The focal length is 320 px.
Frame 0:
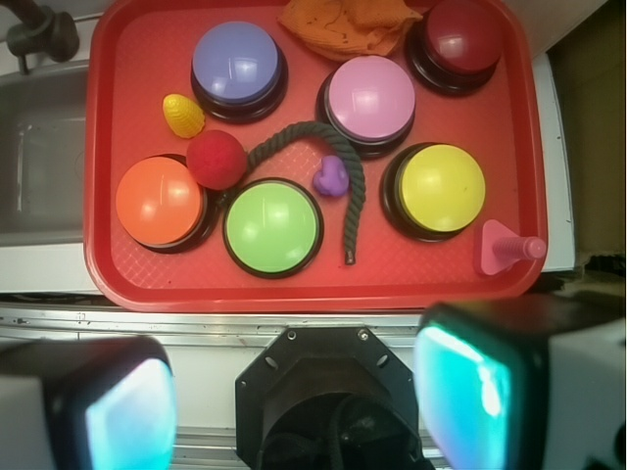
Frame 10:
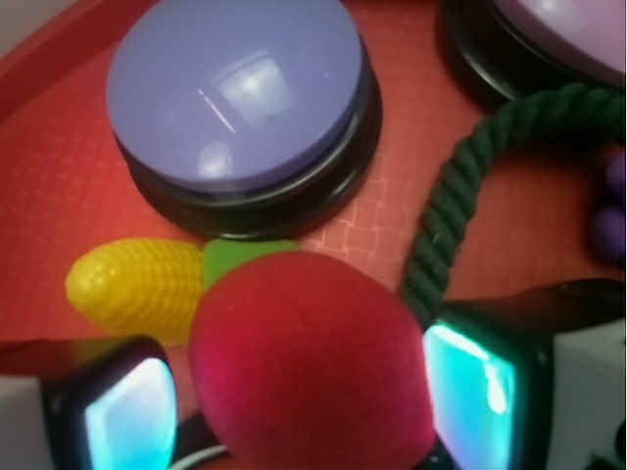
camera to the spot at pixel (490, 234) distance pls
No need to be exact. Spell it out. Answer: Eleven centimetres.
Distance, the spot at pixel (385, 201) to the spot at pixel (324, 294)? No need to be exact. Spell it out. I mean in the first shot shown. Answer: Ten centimetres.
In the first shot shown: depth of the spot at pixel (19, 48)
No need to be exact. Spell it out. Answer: Twenty-eight centimetres.
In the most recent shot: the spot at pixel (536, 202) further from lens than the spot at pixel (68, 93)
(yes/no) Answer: No.
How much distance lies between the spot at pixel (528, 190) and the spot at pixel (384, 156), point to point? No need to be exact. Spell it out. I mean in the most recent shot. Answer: Five centimetres.
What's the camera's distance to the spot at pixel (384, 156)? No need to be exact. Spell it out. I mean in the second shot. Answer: Twelve centimetres.
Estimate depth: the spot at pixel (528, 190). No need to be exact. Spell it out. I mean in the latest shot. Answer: Eleven centimetres.
